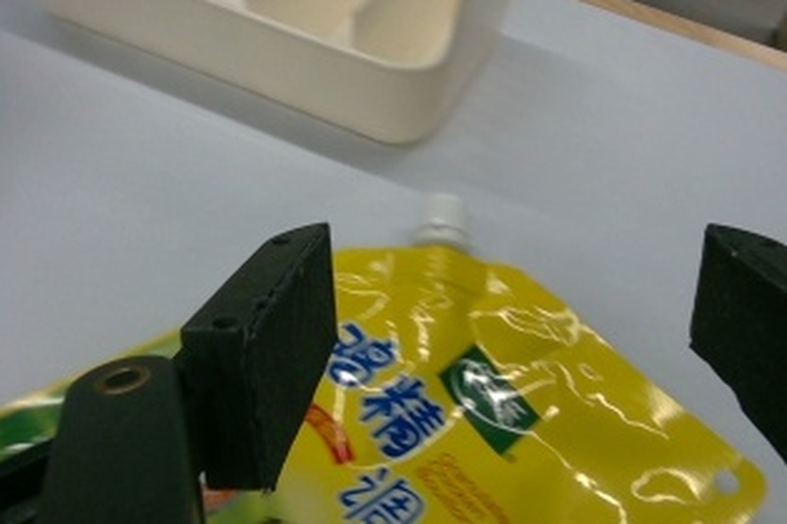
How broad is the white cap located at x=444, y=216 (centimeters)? About 1.6cm across.
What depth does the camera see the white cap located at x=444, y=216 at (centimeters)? 19.9cm from the camera.
